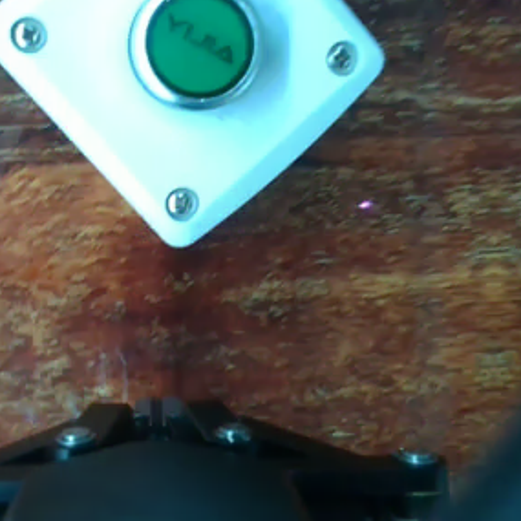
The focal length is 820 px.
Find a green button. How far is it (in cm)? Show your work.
Location: (183, 46)
Edge pixels: (160, 4), (238, 82)
Span in the image = sqrt((238 - 160)^2 + (82 - 4)^2) = 110 px
True span: about 2.4 cm
Distance = focal length * true span / span in the image = 820 * 2.4 / 110 = 17.9 cm
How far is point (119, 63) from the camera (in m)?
0.19
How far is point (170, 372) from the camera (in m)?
0.28
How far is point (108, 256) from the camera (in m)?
0.27
